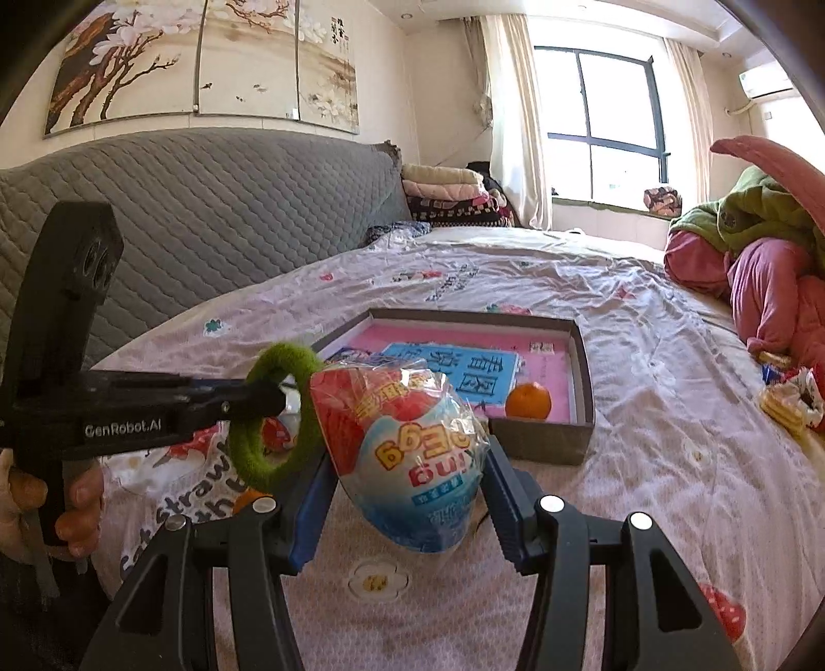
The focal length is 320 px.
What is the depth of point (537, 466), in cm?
20.9
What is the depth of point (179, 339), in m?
0.462
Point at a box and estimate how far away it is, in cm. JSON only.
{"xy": [551, 441], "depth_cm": 20.5}
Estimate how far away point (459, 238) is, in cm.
129.8
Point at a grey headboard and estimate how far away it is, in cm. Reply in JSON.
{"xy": [219, 210], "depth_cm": 72.2}
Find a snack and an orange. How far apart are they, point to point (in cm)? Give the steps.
Snack: pixel (408, 446), depth: about 8.9 cm
Orange: pixel (528, 401), depth: about 23.0 cm
Difference in the image plane: about 9.2 cm
Depth difference = 23.0 - 8.9 = 14.1 cm
Total distance = sqrt(difference in the image plane^2 + depth difference^2) = sqrt(9.2^2 + 14.1^2) = 16.8 cm
